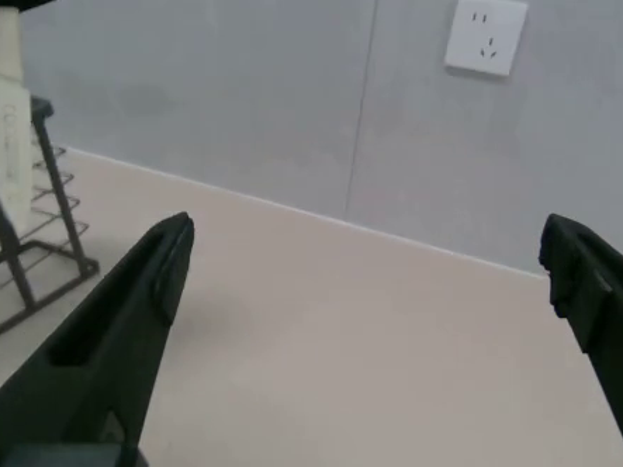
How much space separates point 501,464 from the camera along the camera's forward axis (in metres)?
0.387

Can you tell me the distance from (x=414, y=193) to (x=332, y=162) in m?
0.135

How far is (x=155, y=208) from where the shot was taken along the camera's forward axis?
708mm

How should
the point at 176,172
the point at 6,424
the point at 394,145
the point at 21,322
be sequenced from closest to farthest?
the point at 6,424 < the point at 21,322 < the point at 394,145 < the point at 176,172

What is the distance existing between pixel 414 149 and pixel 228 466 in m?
0.474

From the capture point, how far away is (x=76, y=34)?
0.825m

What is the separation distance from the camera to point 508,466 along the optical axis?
38.7 centimetres

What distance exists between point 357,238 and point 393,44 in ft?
0.884

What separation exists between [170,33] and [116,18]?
110mm

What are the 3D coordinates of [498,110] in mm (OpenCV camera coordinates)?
(244, -160, 586)

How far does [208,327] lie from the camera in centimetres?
50.4

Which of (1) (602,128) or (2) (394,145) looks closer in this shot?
(1) (602,128)

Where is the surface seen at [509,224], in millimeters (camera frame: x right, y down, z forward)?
(283, -13, 641)

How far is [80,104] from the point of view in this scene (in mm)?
903

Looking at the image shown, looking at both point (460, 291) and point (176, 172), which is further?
point (176, 172)

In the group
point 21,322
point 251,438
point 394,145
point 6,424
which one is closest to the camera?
point 6,424

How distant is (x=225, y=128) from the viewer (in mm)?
777

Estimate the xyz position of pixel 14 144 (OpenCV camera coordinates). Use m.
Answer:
(-0.205, -0.062, 0.330)

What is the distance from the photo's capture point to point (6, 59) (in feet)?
1.049

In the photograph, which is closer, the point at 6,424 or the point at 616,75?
the point at 6,424

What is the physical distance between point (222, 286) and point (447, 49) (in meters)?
0.408

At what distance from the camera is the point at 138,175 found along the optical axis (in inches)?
31.37

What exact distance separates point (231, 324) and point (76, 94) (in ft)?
2.100
